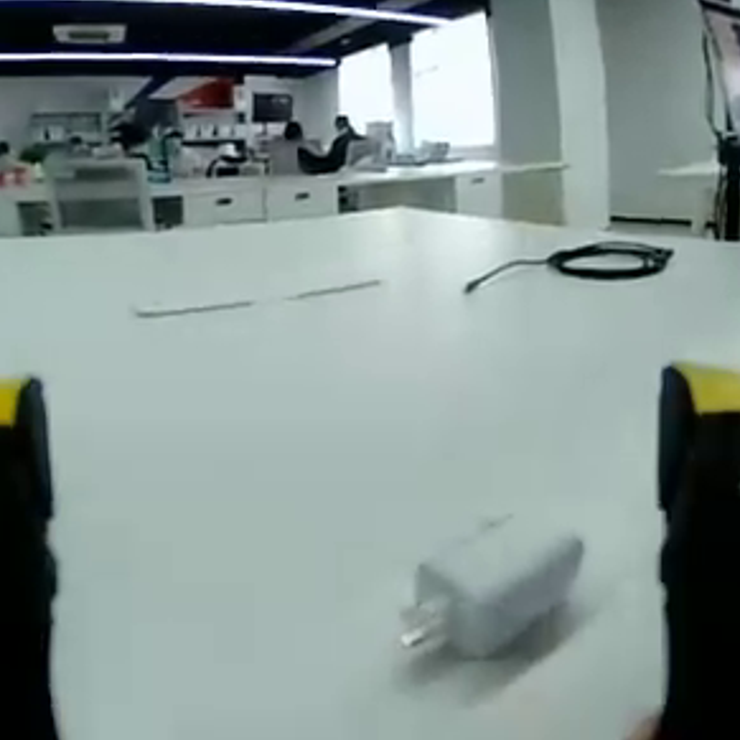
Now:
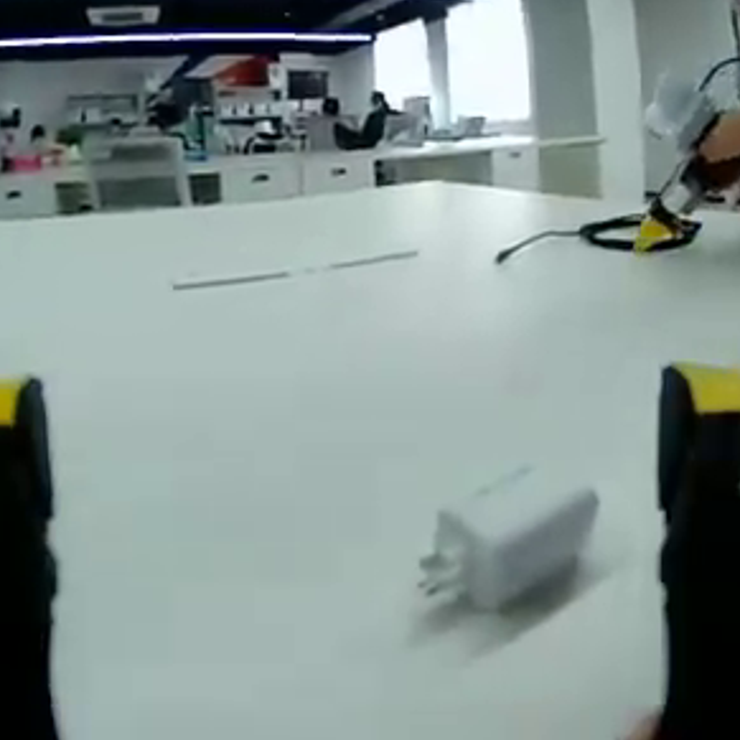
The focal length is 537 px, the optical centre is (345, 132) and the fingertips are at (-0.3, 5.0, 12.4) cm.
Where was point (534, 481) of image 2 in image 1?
[517, 529]
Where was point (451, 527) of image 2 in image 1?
[432, 579]
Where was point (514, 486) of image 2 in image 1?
[496, 535]
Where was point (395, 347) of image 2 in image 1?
[364, 383]
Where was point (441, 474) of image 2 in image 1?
[417, 516]
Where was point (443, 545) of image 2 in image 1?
[424, 597]
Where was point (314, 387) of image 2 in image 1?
[282, 427]
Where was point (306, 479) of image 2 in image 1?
[277, 524]
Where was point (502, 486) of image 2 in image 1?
[483, 535]
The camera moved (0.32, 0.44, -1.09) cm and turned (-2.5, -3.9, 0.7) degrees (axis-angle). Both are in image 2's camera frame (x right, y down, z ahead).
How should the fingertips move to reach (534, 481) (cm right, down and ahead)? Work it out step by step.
Match in image 1: (517, 529)
Lens distortion: too large to triangulate
Depth by eye: about 14.4 cm
Right of the camera: about 6.4 cm
Down from the camera: about 11.7 cm
Offset = (right, down, depth) - fingertips = (6.4, 11.7, 14.4) - (-0.3, 5.0, 12.4) = (6.7, 6.7, 2.0) cm
Between the fingers? no
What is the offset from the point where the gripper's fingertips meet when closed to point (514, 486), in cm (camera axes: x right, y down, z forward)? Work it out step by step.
Match in image 1: (496, 535)
Lens distortion: too large to triangulate
Depth by eye: about 14.3 cm
Right of the camera: about 5.6 cm
Down from the camera: about 11.8 cm
Offset = (right, down, depth) - fingertips = (5.6, 11.8, 14.3) - (-0.3, 5.0, 12.4) = (5.9, 6.8, 1.9) cm
Between the fingers? no
